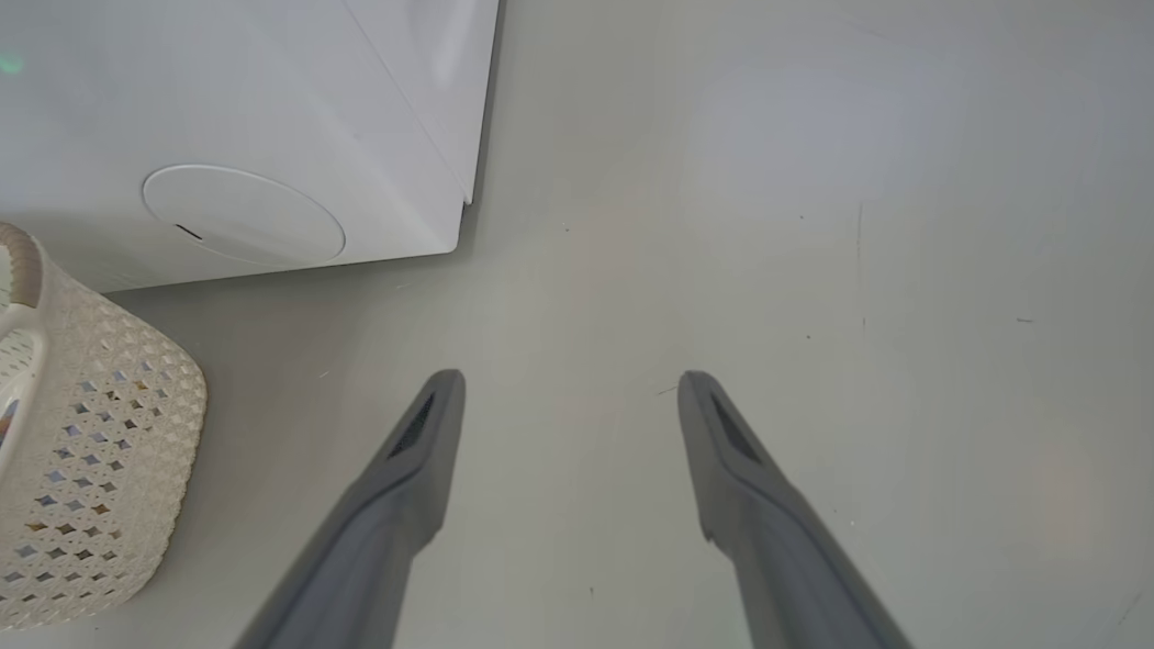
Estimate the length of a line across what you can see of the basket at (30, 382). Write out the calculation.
Actual size ≈ 19.8 cm
Edges: (30, 235), (30, 627)
Size in pixels = 627 − 235 = 392 px
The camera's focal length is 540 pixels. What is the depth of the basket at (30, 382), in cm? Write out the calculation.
Distance from the camera = focal length × actual size ÷ size in pixels = 540 × 19.8 ÷ 392 = 27.3 cm
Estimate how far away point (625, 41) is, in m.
0.403
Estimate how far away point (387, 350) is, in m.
0.343
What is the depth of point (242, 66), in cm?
20.8
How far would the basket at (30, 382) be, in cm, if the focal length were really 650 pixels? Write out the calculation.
Distance from the camera = focal length × actual size ÷ size in pixels = 650 × 19.8 ÷ 392 = 32.8 cm
